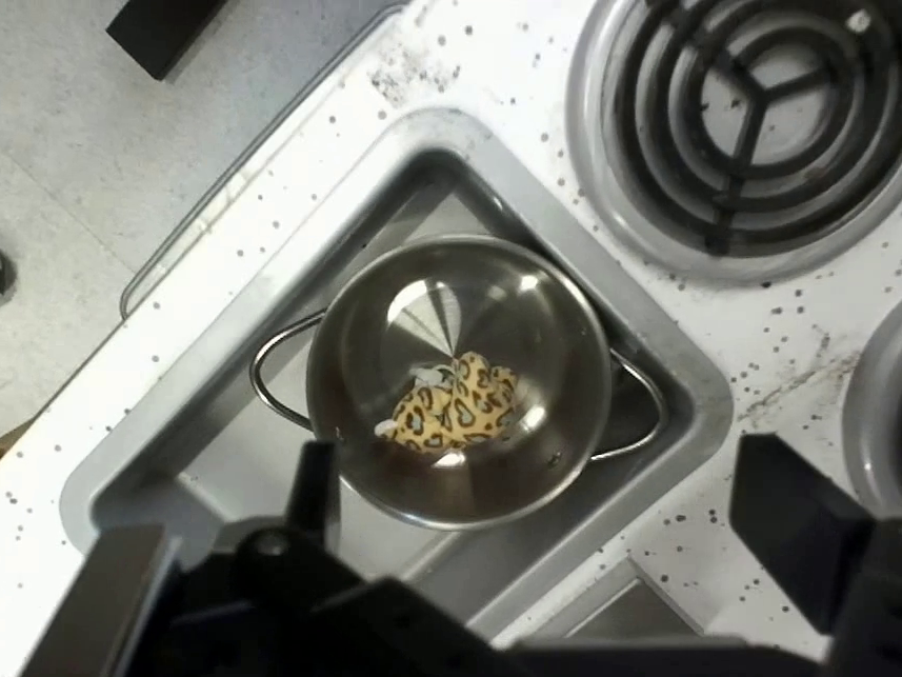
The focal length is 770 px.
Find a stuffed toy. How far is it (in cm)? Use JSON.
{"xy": [462, 411], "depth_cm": 33.9}
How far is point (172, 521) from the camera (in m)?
0.39
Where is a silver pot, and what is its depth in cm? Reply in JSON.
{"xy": [367, 326], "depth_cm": 33.2}
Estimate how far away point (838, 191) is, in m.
0.28
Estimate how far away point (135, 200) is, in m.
0.85
